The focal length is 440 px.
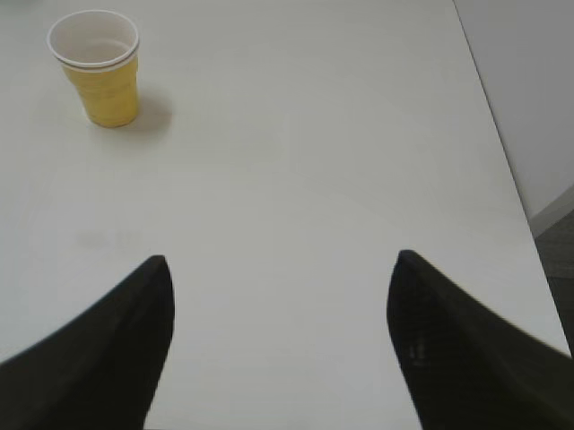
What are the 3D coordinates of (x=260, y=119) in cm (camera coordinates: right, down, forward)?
(-3.0, -8.3, 45.9)

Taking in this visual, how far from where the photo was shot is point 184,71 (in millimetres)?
480

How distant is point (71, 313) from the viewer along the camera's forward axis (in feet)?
1.104

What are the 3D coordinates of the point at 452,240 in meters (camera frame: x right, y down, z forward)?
(0.153, 0.039, 0.414)

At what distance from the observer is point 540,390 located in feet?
0.205

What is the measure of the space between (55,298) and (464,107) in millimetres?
454

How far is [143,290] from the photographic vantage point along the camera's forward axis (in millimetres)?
97

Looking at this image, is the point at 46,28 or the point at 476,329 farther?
the point at 46,28

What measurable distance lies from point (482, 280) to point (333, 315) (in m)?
0.143

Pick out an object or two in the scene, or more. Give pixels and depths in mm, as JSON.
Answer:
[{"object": "paper cup", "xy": [95, 67], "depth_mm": 346}]

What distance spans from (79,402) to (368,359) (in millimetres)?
311

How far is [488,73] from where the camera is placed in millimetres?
526

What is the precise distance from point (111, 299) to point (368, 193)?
35.6 centimetres

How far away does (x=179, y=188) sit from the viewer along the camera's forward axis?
40.4cm

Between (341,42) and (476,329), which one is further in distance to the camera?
(341,42)

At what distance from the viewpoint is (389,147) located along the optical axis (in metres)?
0.462

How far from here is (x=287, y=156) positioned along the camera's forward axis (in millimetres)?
439

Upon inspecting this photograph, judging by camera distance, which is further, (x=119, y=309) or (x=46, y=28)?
(x=46, y=28)
